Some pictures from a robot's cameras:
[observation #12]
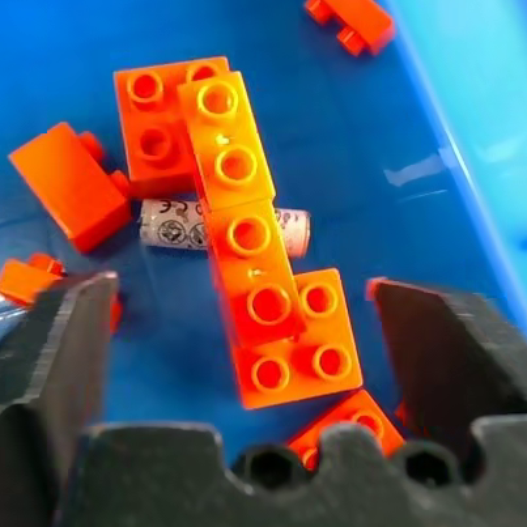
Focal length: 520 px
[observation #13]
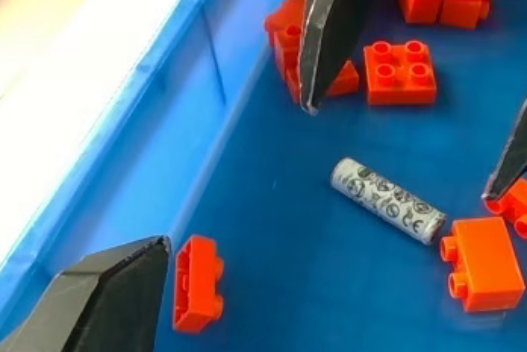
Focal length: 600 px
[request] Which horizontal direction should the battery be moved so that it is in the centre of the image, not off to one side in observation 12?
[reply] Right
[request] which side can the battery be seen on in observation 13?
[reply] Right
